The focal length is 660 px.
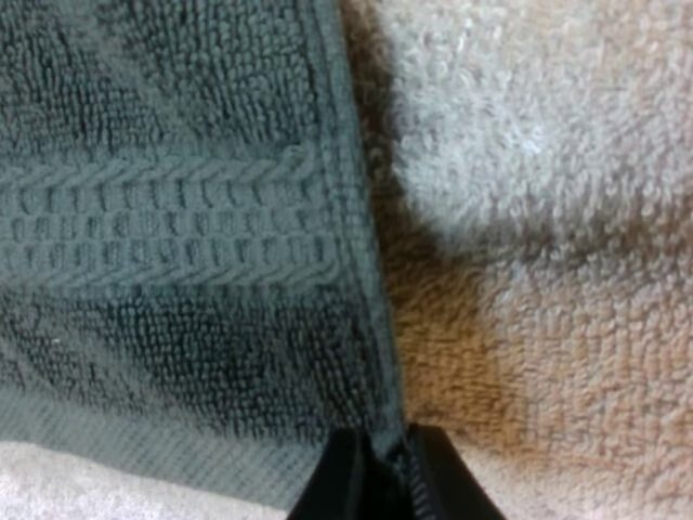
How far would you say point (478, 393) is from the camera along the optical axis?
13.3 cm

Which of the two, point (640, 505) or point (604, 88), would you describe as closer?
point (604, 88)

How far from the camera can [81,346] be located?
156 mm

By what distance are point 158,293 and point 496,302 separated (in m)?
0.069

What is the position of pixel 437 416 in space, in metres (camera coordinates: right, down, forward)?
(0.017, 0.031, 0.138)

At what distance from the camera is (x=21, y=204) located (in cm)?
14.5

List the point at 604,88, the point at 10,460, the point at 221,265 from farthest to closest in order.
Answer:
1. the point at 10,460
2. the point at 221,265
3. the point at 604,88

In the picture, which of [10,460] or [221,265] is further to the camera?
[10,460]

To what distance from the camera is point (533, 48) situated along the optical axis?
0.346 ft

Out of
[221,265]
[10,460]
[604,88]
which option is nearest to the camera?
[604,88]

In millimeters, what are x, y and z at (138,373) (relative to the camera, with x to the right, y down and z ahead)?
(-49, 24, 152)

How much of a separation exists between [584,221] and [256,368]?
0.235ft

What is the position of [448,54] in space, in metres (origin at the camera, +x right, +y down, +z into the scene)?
(0.016, -0.036, 0.110)

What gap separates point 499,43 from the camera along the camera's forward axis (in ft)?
0.350

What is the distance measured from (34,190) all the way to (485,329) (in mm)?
100

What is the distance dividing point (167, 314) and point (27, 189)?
41 millimetres

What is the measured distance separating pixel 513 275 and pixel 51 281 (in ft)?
0.327

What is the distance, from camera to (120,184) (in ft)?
0.440

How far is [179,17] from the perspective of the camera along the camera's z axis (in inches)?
4.55

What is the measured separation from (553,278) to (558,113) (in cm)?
2.9

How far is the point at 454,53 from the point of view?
11.0 centimetres

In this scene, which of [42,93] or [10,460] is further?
[10,460]

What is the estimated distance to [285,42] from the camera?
0.110 metres
